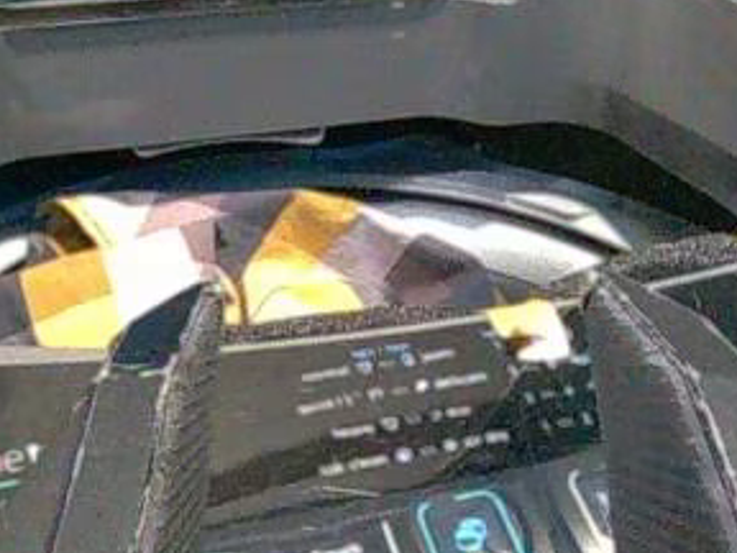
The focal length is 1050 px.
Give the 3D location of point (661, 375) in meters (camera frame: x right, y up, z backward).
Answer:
(0.024, -0.008, -0.090)

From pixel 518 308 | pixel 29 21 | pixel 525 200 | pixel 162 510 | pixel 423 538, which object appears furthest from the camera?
pixel 525 200

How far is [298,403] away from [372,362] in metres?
0.020

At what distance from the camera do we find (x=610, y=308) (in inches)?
4.04

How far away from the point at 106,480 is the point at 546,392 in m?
0.159

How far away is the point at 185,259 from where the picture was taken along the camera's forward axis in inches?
16.26

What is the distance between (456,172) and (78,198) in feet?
0.631

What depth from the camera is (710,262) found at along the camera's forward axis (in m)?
0.267

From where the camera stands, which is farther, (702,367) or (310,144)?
(310,144)

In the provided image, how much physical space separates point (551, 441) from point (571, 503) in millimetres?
14

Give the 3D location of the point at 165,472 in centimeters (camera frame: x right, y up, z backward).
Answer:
(-1.5, -1.5, -8.0)

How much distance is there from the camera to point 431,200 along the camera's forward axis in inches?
21.31

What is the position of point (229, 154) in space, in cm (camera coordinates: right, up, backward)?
(-6.9, 6.1, -51.4)

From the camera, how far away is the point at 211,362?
0.349 feet

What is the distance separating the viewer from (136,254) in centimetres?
41.2

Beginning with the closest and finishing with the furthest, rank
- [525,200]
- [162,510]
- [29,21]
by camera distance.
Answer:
[162,510] → [29,21] → [525,200]

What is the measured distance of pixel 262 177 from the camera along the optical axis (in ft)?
1.707

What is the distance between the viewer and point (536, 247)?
1.749 feet

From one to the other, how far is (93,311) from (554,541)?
246 mm

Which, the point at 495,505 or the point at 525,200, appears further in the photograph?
the point at 525,200

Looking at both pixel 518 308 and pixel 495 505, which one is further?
pixel 518 308

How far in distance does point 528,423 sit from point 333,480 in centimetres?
4.3

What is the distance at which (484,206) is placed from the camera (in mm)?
542
